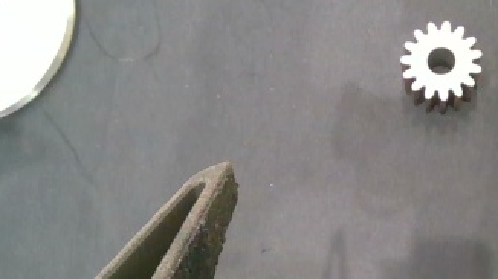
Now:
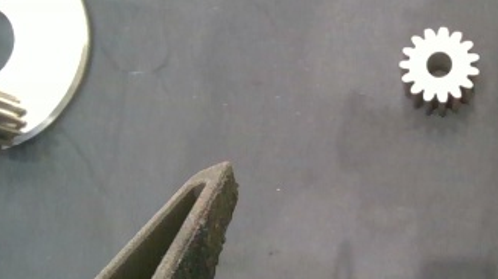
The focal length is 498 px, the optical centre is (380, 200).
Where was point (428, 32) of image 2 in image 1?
[430, 27]
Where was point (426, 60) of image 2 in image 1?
[428, 55]
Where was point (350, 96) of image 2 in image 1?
[348, 90]
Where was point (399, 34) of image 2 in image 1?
[400, 26]
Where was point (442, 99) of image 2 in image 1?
[443, 97]
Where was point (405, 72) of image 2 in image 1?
[406, 68]
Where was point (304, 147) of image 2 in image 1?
[300, 141]
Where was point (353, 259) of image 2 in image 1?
[348, 258]
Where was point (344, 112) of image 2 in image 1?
[341, 106]
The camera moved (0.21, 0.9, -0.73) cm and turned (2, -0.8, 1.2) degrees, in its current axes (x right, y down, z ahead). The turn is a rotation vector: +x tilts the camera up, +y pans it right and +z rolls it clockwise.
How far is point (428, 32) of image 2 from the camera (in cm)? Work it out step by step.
In image 1: (430, 27)
Lens distortion: small
Without the rotation = (430, 27) rotated by (-2, 0.8, -1.2) degrees = (433, 45)
Shift in y = 45 - 32 = 13 px
Pixels from centre = 45 - 200 = -155 px
Depth = (focal length · move down - pixels from centre · move ahead) / shift = (498 · 0.9 - (-155) · (-0.73)) / 13 = (448.2 - 113.15) / 13 = 335.05 / 13 = 25.8 cm
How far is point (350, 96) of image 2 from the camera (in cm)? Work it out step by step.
In image 1: (348, 90)
Lens distortion: small
Without the rotation = (348, 90) rotated by (-2, 0.8, -1.2) degrees = (353, 109)
Shift in y = 109 - 96 = 13 px
Pixels from centre = 109 - 200 = -91 px
Depth = (focal length · move down - pixels from centre · move ahead) / shift = (498 · 0.9 - (-91) · (-0.73)) / 13 = (448.2 - 66.43) / 13 = 381.77 / 13 = 29.4 cm
